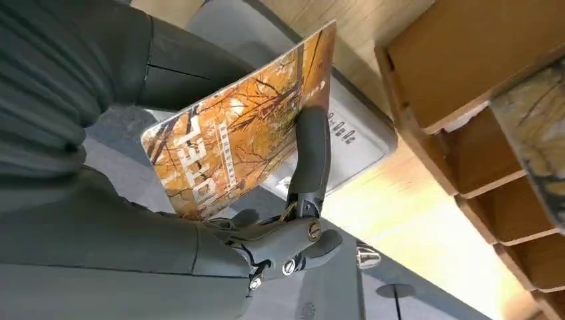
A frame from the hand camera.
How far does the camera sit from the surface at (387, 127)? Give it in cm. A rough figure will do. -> 14 centimeters.
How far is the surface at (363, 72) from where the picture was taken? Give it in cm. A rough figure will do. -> 15 centimeters.
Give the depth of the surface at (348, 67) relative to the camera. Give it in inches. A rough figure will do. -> 6 inches.
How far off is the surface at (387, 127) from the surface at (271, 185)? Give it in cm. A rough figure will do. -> 7 centimeters.
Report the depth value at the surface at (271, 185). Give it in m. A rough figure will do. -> 0.17 meters.
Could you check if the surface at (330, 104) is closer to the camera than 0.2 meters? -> Yes.
